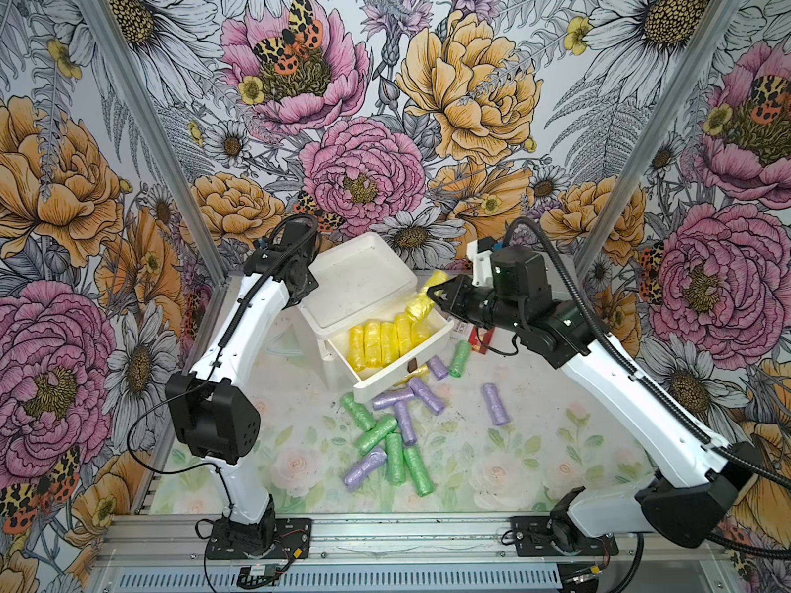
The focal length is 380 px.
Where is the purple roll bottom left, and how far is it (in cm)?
(377, 456), 83.3 cm
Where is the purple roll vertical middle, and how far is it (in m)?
(401, 411), 0.907 m
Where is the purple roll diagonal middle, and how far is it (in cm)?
(437, 405), 92.1 cm
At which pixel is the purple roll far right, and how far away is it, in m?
(501, 416), 0.908 m
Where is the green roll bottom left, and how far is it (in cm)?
(395, 463), 82.5 cm
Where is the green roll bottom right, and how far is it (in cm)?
(420, 477), 81.4 cm
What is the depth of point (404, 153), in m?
0.968
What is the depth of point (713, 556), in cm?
73.9
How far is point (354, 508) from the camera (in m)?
0.796
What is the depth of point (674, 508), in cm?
42.4
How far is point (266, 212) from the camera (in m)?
1.102
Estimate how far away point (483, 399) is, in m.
0.959
